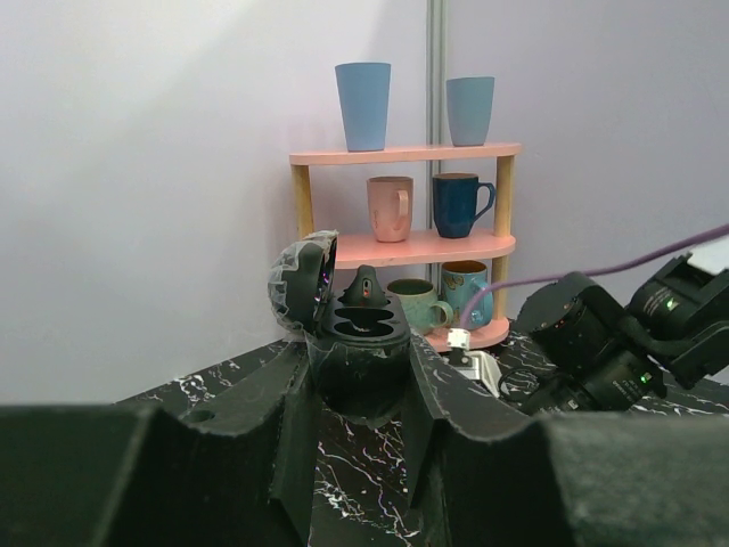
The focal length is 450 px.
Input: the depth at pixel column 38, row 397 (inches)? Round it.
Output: Approx. 25 in
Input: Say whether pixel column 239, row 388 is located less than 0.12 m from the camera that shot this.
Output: Yep
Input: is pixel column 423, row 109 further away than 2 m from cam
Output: Nope
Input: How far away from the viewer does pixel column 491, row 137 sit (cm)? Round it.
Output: Approx. 94 cm
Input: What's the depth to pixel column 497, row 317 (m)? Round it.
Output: Approx. 0.87 m
